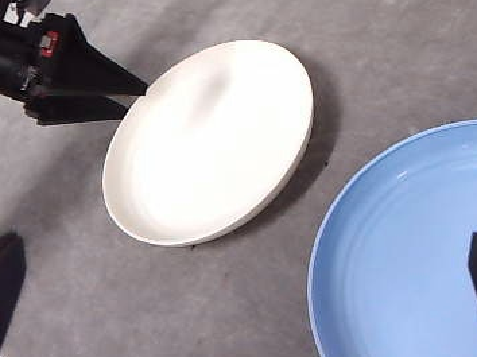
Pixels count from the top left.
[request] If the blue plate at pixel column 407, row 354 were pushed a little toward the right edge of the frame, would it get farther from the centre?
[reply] yes
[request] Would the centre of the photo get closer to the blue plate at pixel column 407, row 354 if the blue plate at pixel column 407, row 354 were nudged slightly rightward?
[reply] no
